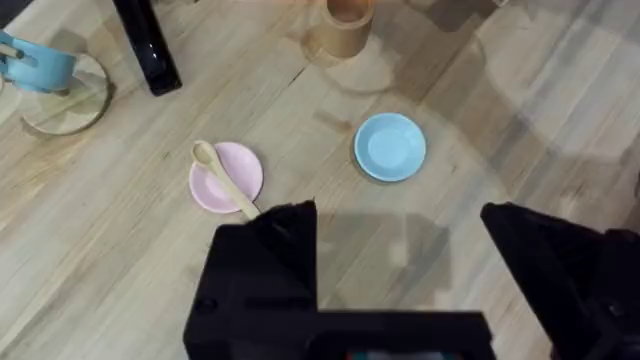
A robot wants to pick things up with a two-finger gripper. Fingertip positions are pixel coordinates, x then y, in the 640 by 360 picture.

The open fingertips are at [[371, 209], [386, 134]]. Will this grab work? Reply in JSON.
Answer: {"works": false, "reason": "slips"}

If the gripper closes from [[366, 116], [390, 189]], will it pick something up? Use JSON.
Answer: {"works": true}

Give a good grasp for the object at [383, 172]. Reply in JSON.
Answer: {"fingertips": [[355, 126], [420, 172]]}

